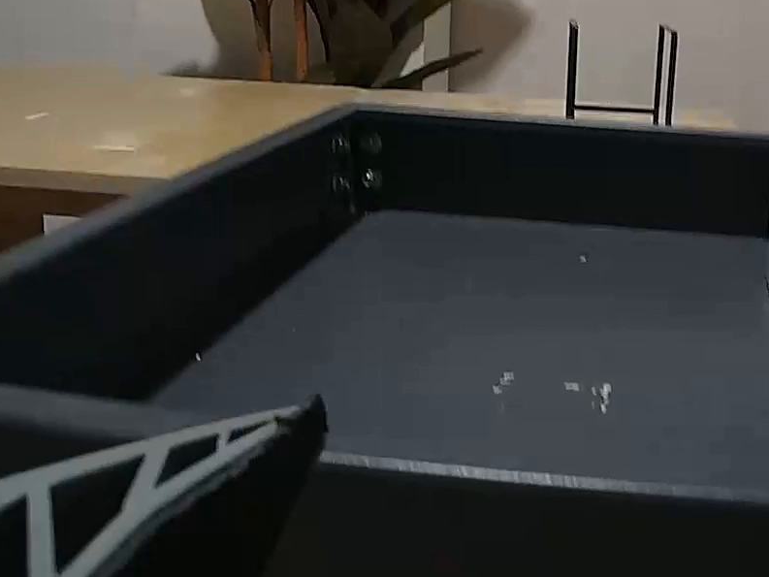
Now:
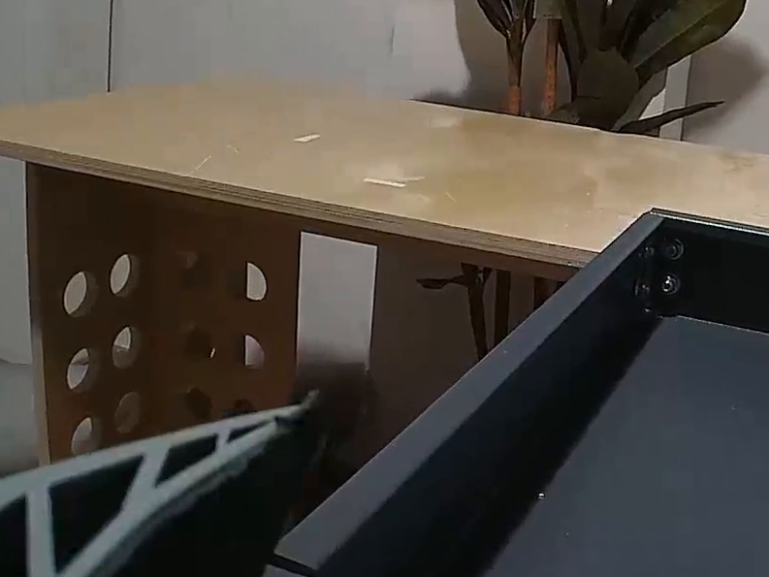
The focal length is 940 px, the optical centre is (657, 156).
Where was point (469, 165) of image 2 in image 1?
[212, 126]
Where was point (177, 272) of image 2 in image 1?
out of view
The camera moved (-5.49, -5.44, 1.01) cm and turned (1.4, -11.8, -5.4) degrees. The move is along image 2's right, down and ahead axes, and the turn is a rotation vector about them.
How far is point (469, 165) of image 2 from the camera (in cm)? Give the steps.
Match in image 1: (212, 126)
Lens distortion: too large to triangulate
Depth ≈ 111.0 cm
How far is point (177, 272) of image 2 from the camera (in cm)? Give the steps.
Match in image 1: out of view, so can't triangulate
Depth ≈ 127.1 cm
